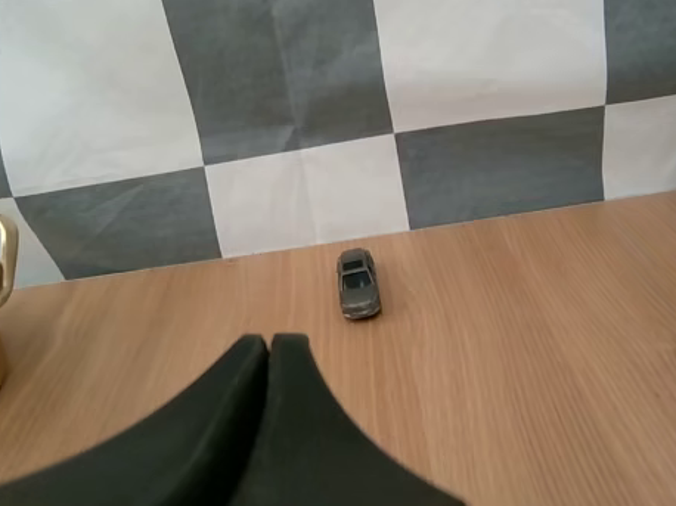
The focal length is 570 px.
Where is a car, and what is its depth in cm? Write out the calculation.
Location: (359, 298)
Edges: (339, 286), (377, 281)
Apparent size = sqrt((377 - 339)^2 + (286 - 281)^2) = 38 px
Actual size: about 2.5 cm
Distance = focal length * actual size / apparent size = 570 * 2.5 / 38 = 37.5 cm
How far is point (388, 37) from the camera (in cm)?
42.2
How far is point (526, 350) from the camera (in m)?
0.32
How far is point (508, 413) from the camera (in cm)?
28.6
